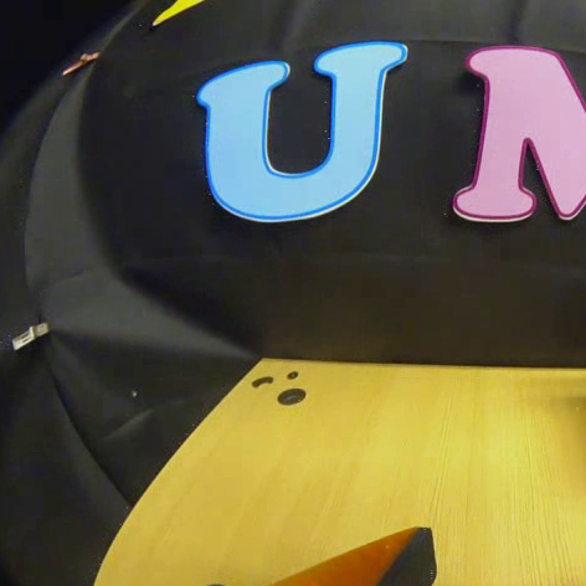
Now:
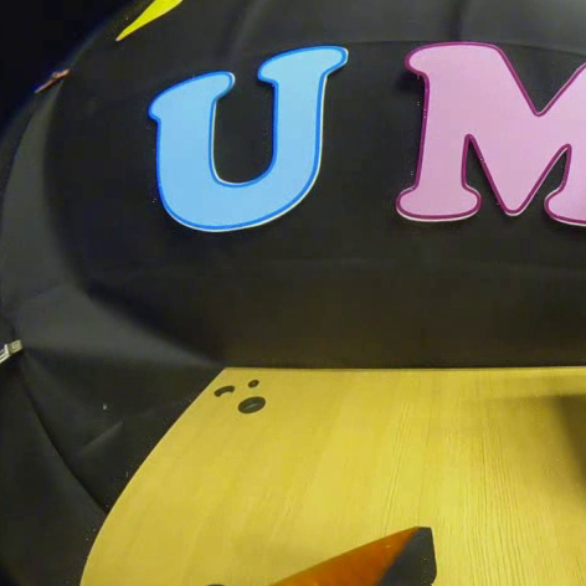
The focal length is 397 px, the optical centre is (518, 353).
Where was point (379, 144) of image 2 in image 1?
[437, 143]
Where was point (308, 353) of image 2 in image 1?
[352, 347]
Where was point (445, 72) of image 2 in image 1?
[505, 75]
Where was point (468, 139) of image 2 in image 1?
[526, 143]
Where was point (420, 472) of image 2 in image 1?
[466, 468]
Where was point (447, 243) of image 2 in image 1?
[501, 244]
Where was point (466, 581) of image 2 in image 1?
[513, 576]
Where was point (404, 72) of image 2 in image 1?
[464, 73]
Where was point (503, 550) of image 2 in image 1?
[549, 546]
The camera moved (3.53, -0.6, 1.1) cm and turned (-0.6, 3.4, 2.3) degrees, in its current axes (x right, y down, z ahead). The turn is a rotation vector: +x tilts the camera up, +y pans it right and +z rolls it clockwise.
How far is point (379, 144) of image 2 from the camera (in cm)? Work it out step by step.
Same point in image 1: (437, 143)
Lens distortion: too large to triangulate
Depth by eye ~ 42.6 cm
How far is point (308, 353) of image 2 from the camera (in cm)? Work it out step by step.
Same point in image 1: (352, 347)
Lens distortion: too large to triangulate
Depth by eye ~ 61.5 cm
